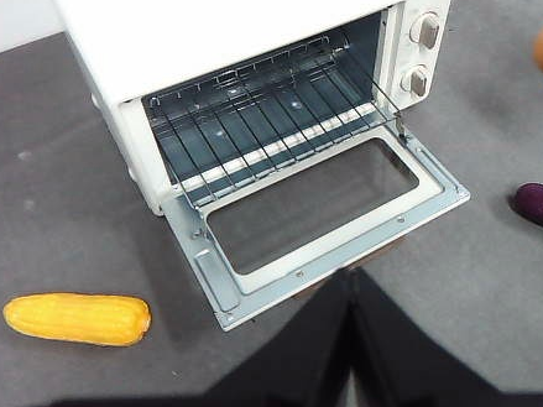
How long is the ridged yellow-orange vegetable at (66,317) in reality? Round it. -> About 13 centimeters, I think.
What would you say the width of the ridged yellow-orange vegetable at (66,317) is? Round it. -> 4 centimeters or so.
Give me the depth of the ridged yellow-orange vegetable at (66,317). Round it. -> It's about 52 centimeters away.
